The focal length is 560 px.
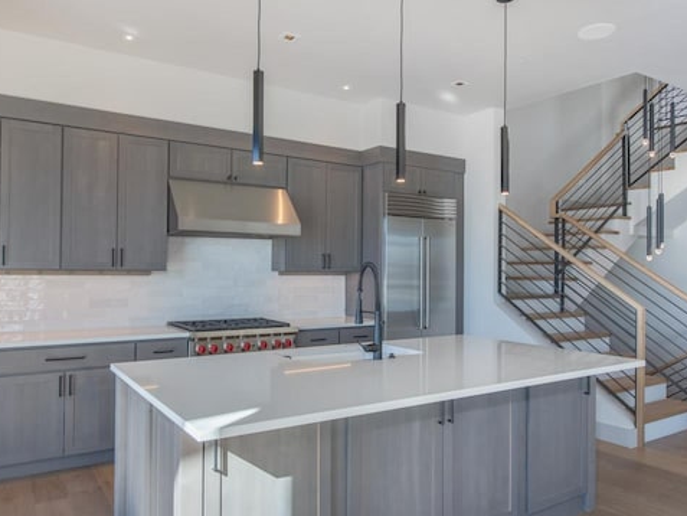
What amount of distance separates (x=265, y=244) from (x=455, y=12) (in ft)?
8.77

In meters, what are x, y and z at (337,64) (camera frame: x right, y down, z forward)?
(-0.05, -1.59, 4.62)

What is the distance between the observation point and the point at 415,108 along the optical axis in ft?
19.0

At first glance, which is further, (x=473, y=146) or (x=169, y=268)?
(x=473, y=146)

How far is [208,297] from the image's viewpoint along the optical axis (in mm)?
5001

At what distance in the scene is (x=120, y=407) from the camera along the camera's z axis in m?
2.79

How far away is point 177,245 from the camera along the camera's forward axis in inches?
191

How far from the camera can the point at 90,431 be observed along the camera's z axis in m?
3.88

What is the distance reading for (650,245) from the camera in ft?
18.0

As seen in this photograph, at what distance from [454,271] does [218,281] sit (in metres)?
2.42

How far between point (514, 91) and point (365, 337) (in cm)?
271

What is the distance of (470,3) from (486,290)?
3.04 meters

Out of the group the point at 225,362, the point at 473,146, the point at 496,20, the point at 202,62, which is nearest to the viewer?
the point at 225,362

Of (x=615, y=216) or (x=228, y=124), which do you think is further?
(x=615, y=216)

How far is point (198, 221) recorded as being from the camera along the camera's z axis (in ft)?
14.5

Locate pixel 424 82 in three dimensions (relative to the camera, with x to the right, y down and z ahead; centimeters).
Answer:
(73, -158, 505)

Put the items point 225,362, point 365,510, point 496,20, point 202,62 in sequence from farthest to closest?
point 202,62
point 496,20
point 225,362
point 365,510

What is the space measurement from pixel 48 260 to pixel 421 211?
3.34 m

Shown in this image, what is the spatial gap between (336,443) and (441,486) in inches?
26.0

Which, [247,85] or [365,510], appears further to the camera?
[247,85]

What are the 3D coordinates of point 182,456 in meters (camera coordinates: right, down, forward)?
(-0.56, 0.69, 1.91)

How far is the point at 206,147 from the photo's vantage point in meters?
4.76

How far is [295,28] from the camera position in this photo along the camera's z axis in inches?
155
